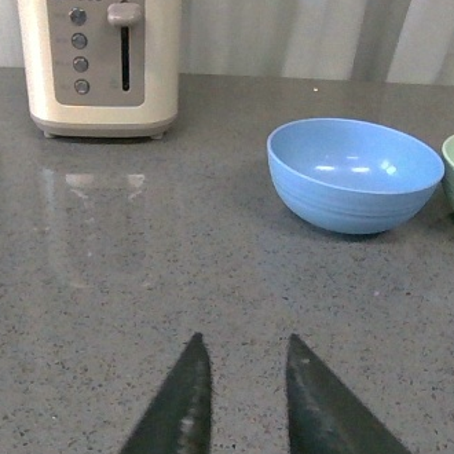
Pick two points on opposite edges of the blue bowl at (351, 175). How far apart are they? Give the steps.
True size ≈ 12.8 cm
Edge pixels: (271, 176), (442, 176)
Size in the image = 442 − 271 = 171 px
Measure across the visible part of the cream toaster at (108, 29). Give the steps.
True size ≈ 14.4 cm
Edge pixels: (21, 28), (179, 30)
Size in the image = √((179 − 21)² + (30 − 28)²) = 158 px
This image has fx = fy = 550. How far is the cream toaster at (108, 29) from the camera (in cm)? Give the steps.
Depth = focal length × true size / size in the image = 550 × 14.4 / 158 = 50.1 cm
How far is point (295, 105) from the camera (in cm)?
68.7
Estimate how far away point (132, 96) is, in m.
0.524
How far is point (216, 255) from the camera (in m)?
0.402
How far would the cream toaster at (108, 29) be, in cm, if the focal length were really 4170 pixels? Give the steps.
Depth = focal length × true size / size in the image = 4170 × 14.4 / 158 = 380.1 cm
